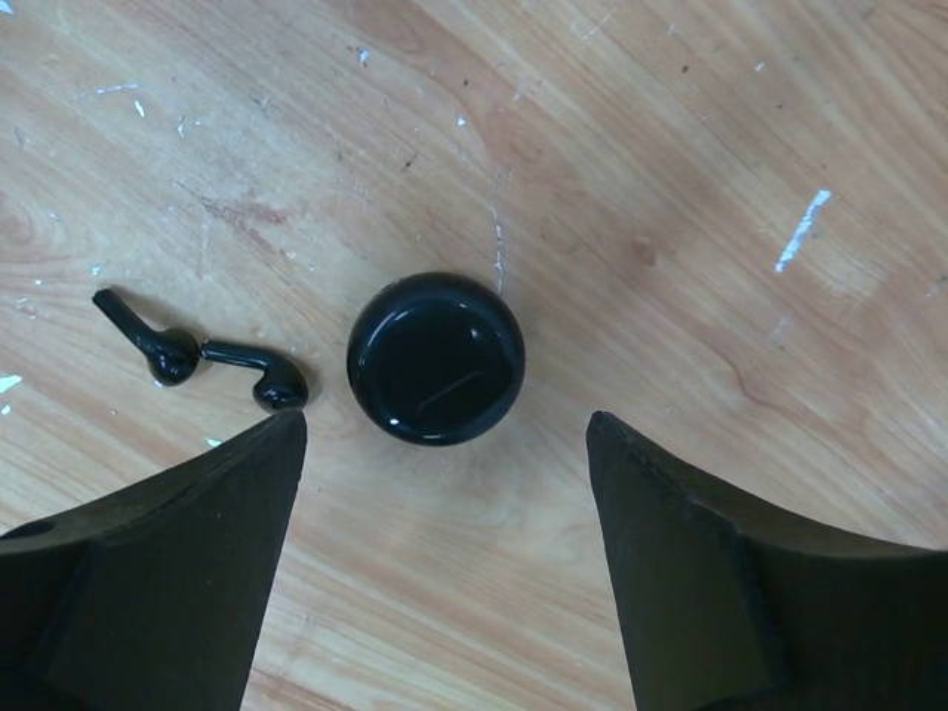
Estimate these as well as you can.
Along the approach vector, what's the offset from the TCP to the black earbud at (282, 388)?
0.015 metres.
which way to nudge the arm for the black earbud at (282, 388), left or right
Left.
